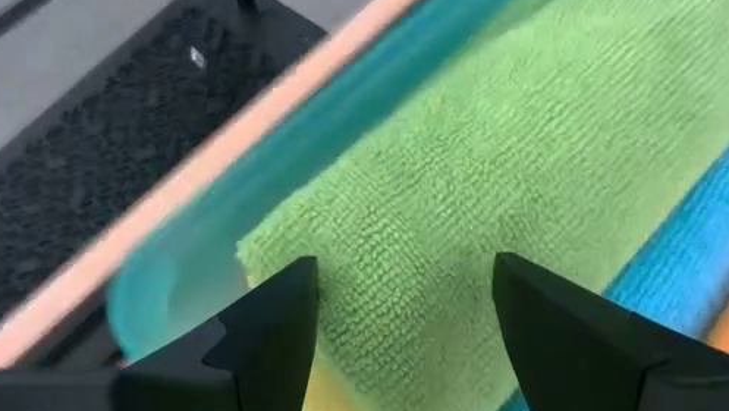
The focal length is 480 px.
Distance from camera: which is greater, the surface at (27, 110) or the surface at (8, 150)? -> The surface at (27, 110).
How far from the surface at (481, 398) is the surface at (363, 153)? -> ~2.5 inches.
distance the surface at (27, 110) and the surface at (439, 181) -> ~53.4 inches.
